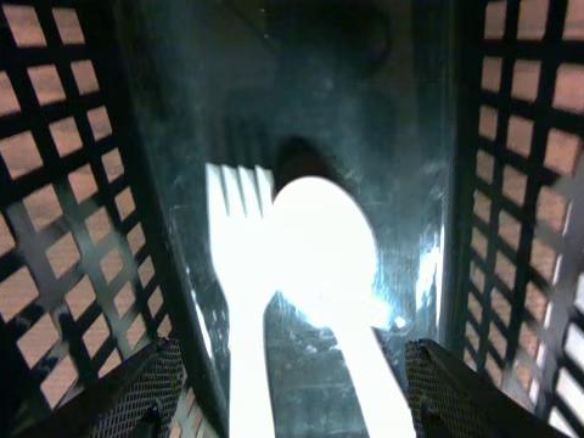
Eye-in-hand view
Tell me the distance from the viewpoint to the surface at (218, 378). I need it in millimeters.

172

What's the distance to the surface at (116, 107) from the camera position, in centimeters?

11.5

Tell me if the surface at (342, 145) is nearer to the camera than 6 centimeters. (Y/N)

N

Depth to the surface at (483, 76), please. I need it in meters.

0.105

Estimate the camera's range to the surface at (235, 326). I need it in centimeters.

15.9

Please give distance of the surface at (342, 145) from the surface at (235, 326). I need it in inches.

3.3

